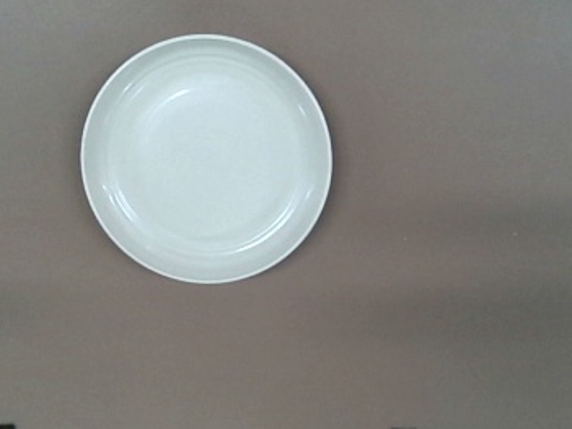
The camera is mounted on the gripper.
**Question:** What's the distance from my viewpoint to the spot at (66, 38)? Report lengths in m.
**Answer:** About 0.495m

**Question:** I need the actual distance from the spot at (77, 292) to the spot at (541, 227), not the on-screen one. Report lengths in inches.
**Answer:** About 15.9in

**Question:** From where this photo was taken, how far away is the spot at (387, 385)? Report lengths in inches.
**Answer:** About 22.5in

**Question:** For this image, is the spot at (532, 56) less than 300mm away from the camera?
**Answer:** No

